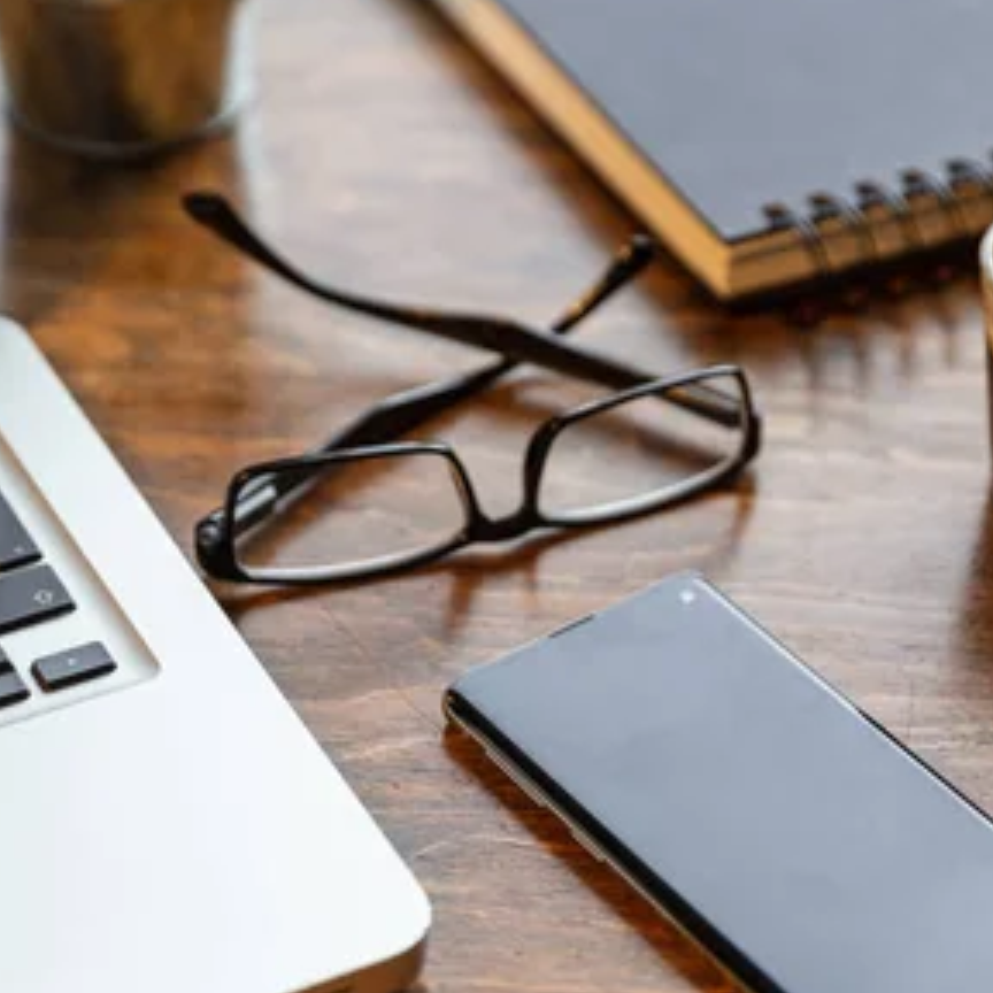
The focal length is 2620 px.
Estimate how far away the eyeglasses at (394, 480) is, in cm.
93.6
